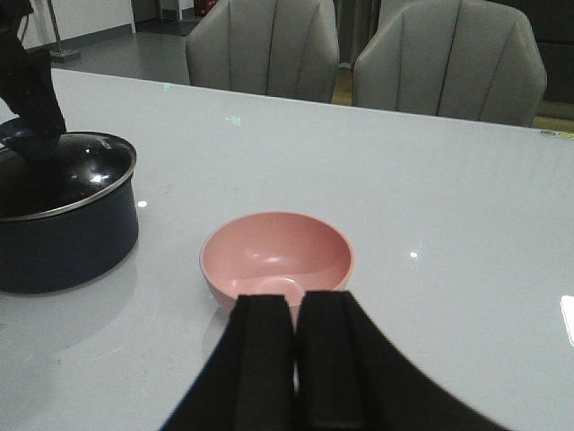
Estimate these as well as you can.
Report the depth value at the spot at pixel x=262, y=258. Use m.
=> 0.440
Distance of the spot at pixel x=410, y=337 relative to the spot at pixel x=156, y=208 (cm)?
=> 33.6
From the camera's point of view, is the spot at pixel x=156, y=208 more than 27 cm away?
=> yes
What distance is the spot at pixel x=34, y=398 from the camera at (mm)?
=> 328
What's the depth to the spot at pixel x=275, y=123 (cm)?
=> 80.9
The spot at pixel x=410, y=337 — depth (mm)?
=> 384
